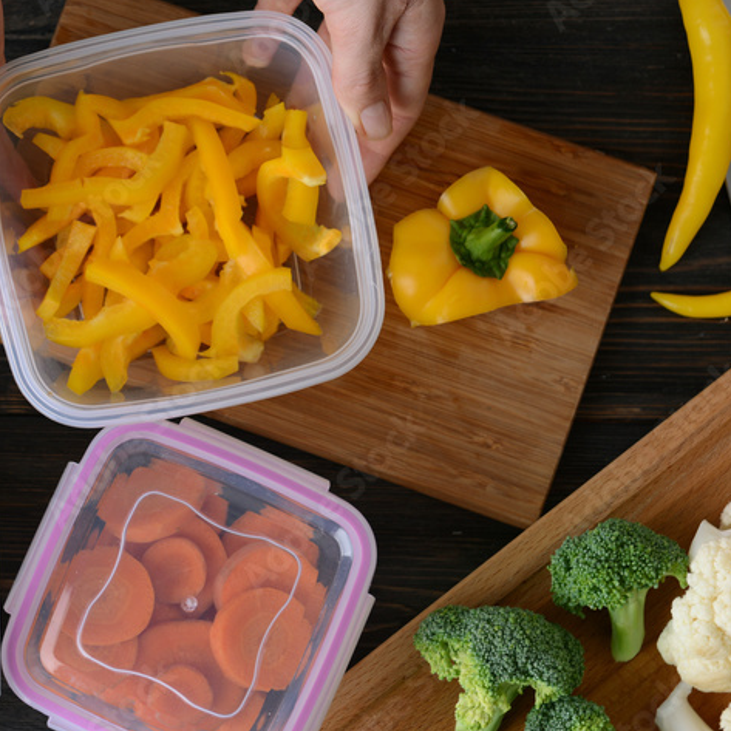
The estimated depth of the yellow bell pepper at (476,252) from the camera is 50.7cm.
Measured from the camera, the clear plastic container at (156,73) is 50.5cm away.
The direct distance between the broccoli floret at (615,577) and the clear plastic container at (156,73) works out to 24.4cm.
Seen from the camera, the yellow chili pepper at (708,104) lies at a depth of 52.8cm.
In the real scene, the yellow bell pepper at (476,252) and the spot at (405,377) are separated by 5.7cm, point to point.
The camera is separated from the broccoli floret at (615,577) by 47.4cm.
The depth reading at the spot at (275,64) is 50.5cm.
